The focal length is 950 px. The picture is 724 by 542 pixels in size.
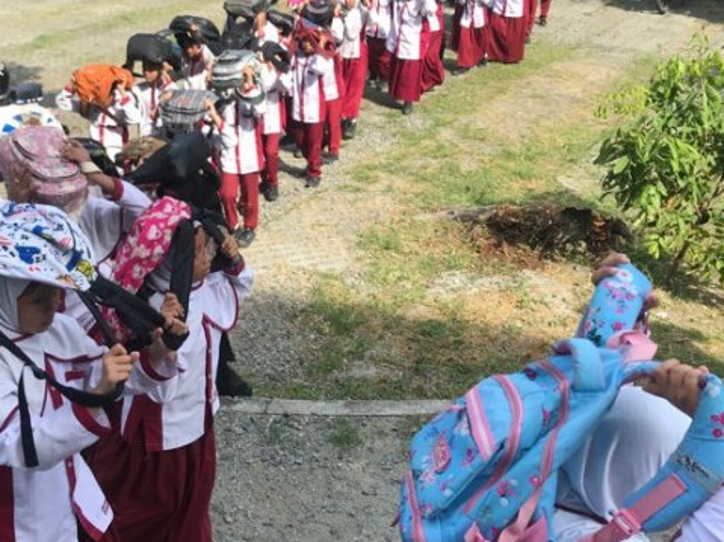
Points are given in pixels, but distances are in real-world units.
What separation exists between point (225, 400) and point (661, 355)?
2701 millimetres

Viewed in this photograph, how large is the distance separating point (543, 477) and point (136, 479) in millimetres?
2117

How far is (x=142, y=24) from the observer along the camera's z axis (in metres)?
13.9

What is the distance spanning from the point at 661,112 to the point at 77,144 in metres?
4.05

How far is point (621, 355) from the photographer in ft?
6.81

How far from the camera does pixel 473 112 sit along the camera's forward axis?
34.6ft

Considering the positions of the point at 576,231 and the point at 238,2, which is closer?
the point at 576,231

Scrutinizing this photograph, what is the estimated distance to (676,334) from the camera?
6.21 meters

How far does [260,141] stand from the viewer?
7.30 m

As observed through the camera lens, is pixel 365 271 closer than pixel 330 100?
Yes

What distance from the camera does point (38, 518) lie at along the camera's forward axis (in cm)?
271

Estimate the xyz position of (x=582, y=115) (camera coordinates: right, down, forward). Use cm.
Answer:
(241, -170, 1046)

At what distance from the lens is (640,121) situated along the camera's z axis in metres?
6.46

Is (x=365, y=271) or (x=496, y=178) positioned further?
(x=496, y=178)

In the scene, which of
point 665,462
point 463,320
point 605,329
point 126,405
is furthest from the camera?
point 463,320

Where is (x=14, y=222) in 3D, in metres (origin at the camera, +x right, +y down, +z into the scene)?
(-0.92, -0.13, 2.47)

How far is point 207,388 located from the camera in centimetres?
361

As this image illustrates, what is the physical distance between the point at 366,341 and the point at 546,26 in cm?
998

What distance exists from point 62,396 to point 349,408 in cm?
261

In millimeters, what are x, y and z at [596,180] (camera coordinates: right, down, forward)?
(2095, -815, 8602)

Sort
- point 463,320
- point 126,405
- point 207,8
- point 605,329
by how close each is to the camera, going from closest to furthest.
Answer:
point 605,329, point 126,405, point 463,320, point 207,8

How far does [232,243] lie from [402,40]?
6.80m

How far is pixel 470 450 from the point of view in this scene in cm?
190
